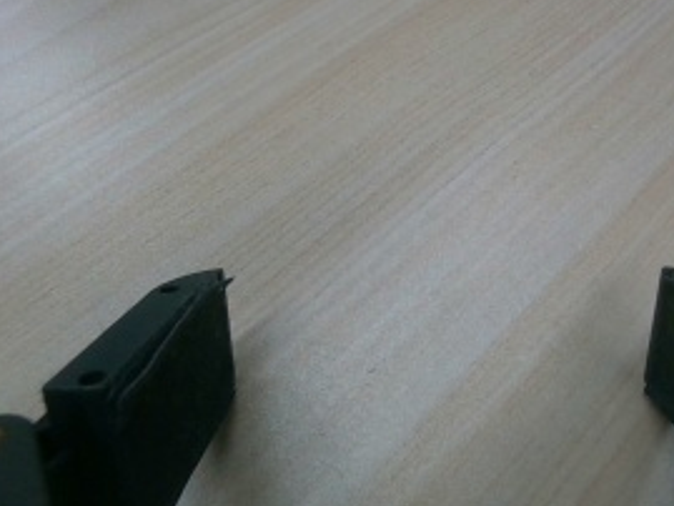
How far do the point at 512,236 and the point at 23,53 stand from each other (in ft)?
0.454

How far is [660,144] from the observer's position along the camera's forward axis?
0.412ft

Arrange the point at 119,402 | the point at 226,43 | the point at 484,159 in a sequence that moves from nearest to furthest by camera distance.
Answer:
the point at 119,402, the point at 484,159, the point at 226,43

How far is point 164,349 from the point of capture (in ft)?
0.229

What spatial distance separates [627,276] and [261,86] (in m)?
0.100

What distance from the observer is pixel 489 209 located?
0.395 feet

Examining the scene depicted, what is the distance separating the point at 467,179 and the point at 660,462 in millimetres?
70

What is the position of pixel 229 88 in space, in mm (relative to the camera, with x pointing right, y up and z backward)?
(-27, 42, -145)

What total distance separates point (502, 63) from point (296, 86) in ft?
0.181

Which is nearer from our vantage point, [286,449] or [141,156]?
[286,449]

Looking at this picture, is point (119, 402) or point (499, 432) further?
point (499, 432)

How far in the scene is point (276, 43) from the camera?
0.152 m

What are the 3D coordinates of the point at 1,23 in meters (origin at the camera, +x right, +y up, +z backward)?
(-0.093, 0.064, -0.164)

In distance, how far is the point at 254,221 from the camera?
0.124 m

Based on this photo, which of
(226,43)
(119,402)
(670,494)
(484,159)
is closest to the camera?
(119,402)

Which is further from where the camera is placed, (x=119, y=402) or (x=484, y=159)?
(x=484, y=159)

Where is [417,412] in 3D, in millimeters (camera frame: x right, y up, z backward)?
(15, -30, -100)

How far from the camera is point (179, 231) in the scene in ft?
0.408

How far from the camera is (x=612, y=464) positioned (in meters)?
0.092

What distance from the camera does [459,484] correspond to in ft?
0.305

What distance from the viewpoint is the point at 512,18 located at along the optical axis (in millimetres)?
151

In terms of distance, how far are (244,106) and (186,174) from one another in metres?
0.024

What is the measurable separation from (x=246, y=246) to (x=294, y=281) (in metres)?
0.014
